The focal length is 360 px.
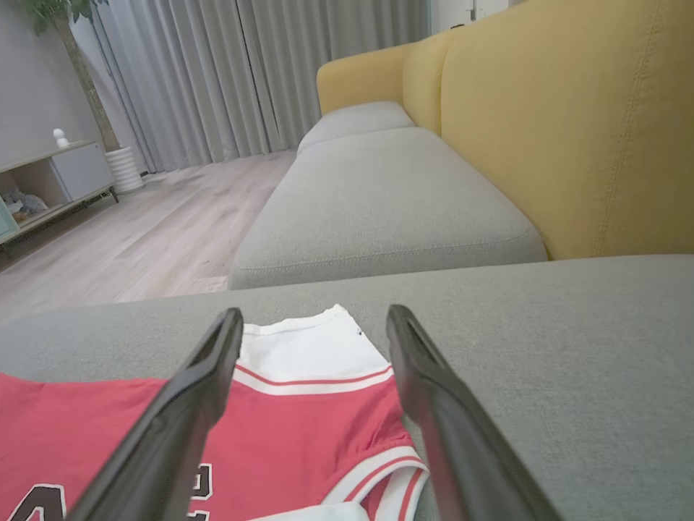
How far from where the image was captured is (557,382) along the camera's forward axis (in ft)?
0.897

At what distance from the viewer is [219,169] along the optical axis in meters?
3.372

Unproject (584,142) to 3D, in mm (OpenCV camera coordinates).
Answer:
(337, -166, 551)

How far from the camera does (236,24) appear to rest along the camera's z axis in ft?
10.750

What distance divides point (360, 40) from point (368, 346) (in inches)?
144.14

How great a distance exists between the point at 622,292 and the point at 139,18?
4249 millimetres

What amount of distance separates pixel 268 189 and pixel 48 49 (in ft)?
7.375

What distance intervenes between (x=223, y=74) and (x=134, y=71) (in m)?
0.907

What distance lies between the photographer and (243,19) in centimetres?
325.6

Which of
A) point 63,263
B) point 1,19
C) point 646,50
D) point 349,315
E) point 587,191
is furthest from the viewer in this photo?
point 1,19

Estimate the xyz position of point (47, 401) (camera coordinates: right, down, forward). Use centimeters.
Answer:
(-29.8, 14.0, 31.2)

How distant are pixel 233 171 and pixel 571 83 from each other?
3.005 metres

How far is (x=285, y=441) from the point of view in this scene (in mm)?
245

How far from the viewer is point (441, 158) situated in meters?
1.014

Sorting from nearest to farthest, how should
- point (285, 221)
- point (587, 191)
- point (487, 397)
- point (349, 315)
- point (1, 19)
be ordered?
point (487, 397), point (349, 315), point (587, 191), point (285, 221), point (1, 19)

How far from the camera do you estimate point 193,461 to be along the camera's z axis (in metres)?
0.068

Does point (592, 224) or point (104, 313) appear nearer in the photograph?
point (104, 313)

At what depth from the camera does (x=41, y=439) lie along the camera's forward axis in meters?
0.270

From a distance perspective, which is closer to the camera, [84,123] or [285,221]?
[285,221]

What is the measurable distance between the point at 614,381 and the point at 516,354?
2.59 inches

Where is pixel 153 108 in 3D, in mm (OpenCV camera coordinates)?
(-1977, -1563, 3580)

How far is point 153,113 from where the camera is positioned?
141.93 inches

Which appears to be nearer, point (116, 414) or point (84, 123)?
point (116, 414)
